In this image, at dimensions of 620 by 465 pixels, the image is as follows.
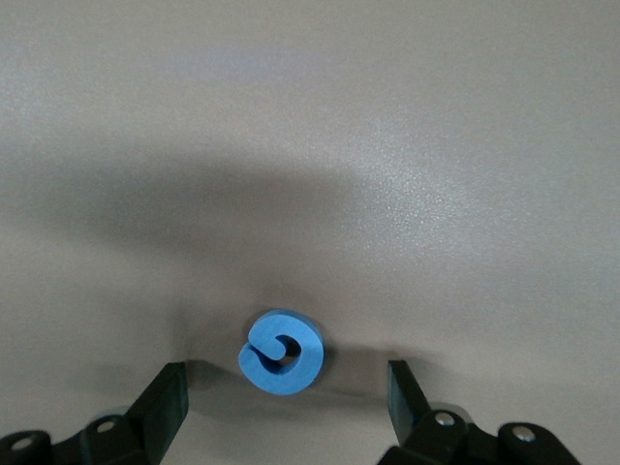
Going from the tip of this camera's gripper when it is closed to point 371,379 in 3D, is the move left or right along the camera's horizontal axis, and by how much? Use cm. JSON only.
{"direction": "right", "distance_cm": 3.5}

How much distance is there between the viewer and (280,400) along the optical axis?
0.150 meters

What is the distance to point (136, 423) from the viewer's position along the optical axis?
114 millimetres

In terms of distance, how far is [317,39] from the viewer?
135 mm

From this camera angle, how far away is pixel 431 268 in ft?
0.477

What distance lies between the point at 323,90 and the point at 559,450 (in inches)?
5.08

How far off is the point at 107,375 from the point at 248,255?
7.5 cm

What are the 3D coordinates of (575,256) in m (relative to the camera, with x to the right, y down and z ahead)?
(0.104, 0.009, 0.146)

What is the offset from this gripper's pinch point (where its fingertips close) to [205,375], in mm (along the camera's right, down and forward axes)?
(-32, -3, -15)

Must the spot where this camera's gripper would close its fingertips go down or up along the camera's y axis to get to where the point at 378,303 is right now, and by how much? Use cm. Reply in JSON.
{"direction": "up", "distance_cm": 3.2}

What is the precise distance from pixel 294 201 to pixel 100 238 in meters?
0.075

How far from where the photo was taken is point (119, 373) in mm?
148

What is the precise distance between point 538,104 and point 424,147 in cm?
4.6

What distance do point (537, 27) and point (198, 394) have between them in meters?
0.191

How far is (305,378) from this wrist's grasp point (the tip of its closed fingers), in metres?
0.023

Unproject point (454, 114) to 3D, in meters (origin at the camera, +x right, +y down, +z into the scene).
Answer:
(0.053, -0.045, 0.139)

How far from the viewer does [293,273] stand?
145 millimetres

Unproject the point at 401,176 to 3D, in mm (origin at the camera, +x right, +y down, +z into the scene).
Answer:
(34, -22, 142)

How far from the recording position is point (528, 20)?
5.36 inches

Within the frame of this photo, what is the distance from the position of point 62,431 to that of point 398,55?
19.7 cm

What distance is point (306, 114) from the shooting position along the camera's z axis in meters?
0.138

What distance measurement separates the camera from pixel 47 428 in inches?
5.89
